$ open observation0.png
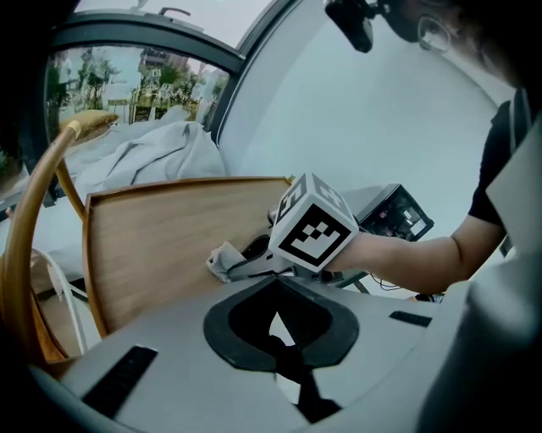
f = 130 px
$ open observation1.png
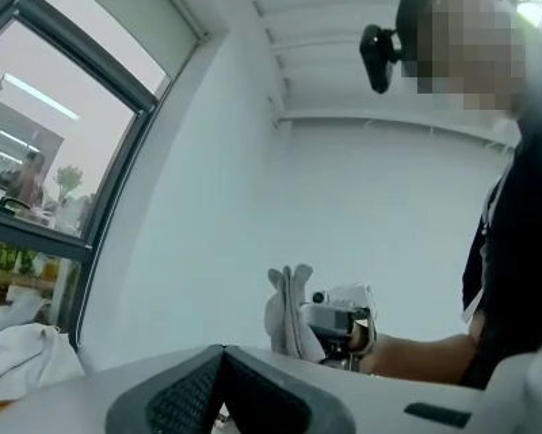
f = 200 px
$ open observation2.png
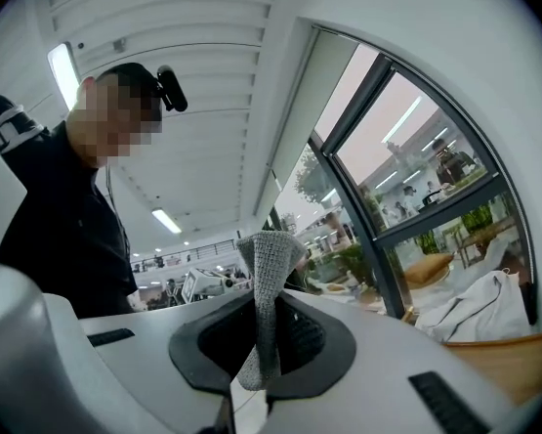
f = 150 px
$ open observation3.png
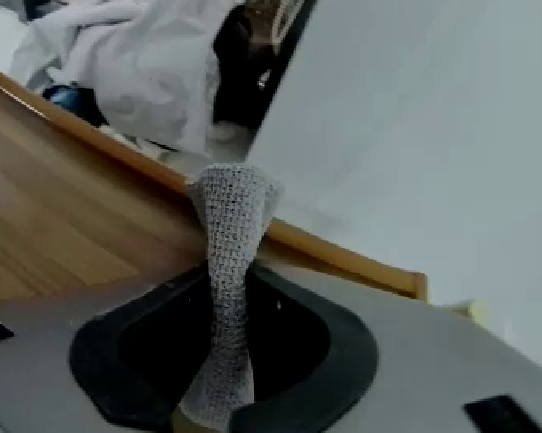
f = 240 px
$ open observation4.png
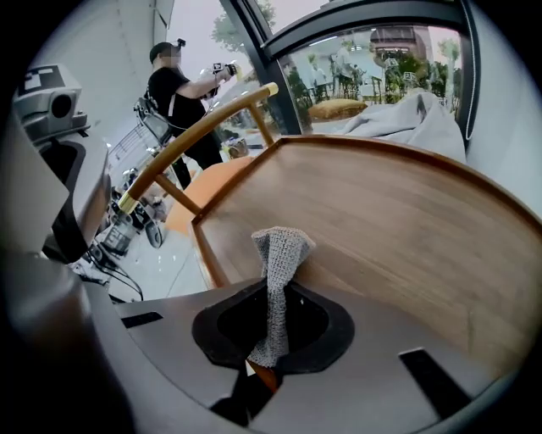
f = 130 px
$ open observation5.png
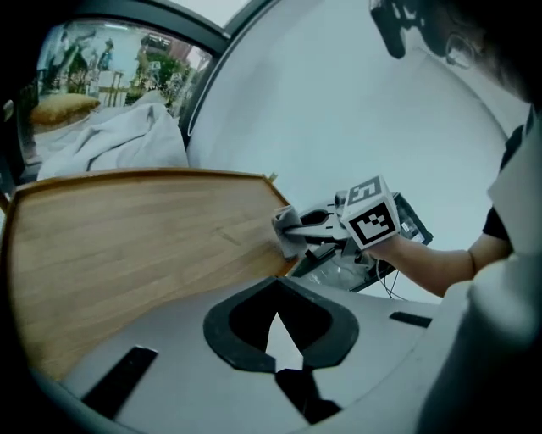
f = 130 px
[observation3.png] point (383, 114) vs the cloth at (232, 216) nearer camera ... The cloth at (232, 216)
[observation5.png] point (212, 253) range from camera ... 19.1 cm
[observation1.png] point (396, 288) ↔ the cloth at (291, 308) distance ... 146.4 cm
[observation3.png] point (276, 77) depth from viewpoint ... 45.1 cm
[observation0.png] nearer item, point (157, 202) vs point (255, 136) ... Point (157, 202)
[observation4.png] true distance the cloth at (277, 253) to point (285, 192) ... 11.2 cm
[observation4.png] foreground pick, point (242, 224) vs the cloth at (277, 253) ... The cloth at (277, 253)
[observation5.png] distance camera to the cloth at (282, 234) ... 26.5 cm
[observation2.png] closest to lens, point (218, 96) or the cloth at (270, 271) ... The cloth at (270, 271)
